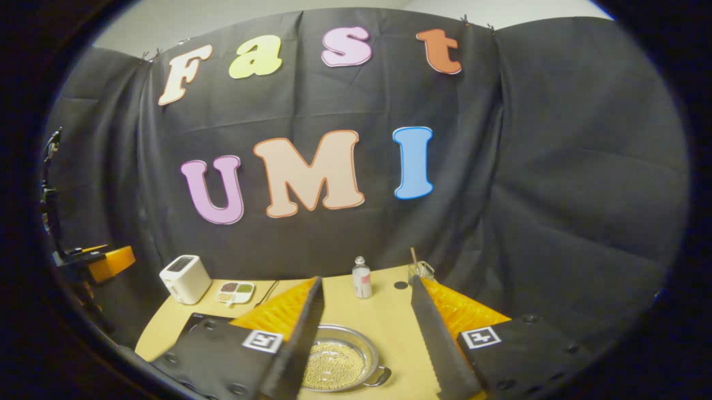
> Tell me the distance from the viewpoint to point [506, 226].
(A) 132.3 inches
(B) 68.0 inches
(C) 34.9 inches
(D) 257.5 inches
(C)
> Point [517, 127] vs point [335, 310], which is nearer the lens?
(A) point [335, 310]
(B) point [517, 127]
(A)
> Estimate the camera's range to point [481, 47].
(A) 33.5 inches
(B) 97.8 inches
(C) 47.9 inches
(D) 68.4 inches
(A)
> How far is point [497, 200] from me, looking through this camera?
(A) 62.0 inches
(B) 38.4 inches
(B)
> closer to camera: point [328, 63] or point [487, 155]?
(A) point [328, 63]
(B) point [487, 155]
(A)
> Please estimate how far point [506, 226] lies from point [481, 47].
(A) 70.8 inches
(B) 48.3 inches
(B)
